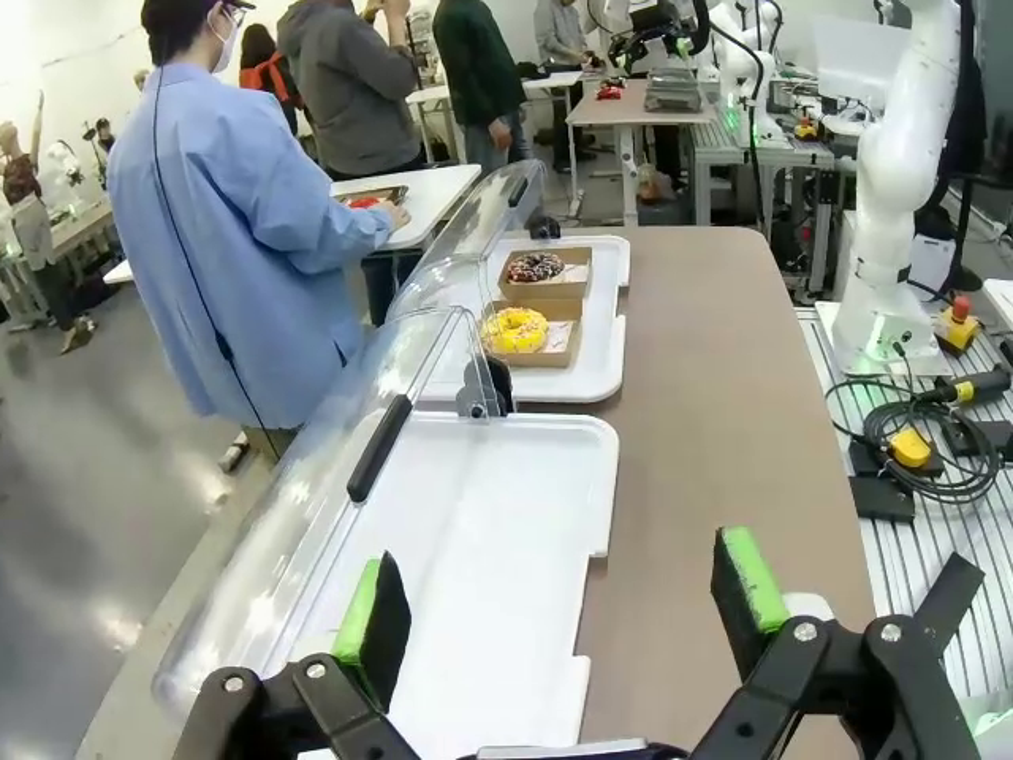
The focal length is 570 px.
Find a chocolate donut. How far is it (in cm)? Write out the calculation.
Pixel: (537, 266)
Opposite edges: (507, 267), (564, 267)
Span in pixels = 564 - 507 = 57 px
Actual span: about 9.2 cm
Depth = focal length * actual span / span in pixels = 570 * 9.2 / 57 = 92.0 cm
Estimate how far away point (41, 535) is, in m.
1.867
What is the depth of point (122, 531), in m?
1.841
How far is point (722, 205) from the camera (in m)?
2.888
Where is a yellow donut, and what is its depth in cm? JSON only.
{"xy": [515, 331], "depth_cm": 75.2}
